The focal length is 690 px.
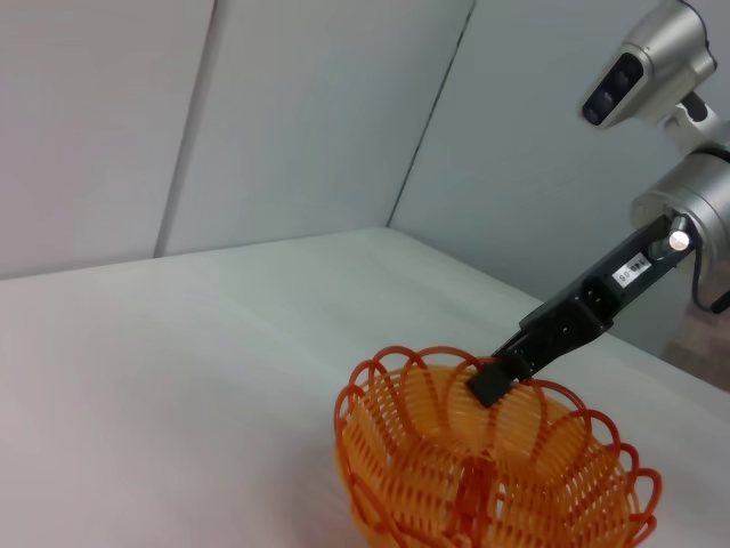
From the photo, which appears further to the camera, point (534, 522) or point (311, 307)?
point (311, 307)

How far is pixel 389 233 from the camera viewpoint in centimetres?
85.7

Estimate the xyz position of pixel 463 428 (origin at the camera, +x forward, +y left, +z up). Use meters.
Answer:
(0.374, -0.057, -0.081)

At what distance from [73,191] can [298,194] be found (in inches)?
10.14

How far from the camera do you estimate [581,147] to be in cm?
76.6

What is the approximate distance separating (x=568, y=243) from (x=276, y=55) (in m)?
0.417

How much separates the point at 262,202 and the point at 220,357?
22.8 cm

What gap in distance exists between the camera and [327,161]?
0.685 meters

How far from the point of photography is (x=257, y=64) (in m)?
0.530

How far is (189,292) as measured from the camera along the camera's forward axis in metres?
0.501

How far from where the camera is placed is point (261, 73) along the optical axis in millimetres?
539

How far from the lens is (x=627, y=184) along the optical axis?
75.4 cm

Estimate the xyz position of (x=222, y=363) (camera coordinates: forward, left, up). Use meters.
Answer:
(0.424, 0.082, -0.052)

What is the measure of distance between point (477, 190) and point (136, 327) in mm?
506

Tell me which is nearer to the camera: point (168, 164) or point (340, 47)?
point (168, 164)

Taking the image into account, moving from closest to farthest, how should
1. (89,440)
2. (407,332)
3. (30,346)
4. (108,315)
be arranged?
1. (89,440)
2. (30,346)
3. (108,315)
4. (407,332)

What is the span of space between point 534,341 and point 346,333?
19.0cm

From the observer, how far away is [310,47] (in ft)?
1.884

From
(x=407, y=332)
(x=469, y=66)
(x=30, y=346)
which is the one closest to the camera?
(x=30, y=346)

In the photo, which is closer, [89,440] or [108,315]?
[89,440]

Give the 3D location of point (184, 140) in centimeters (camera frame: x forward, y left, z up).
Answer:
(50.3, 12.5, 9.9)

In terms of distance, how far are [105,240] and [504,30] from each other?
0.512 meters

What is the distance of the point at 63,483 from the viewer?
29.0cm
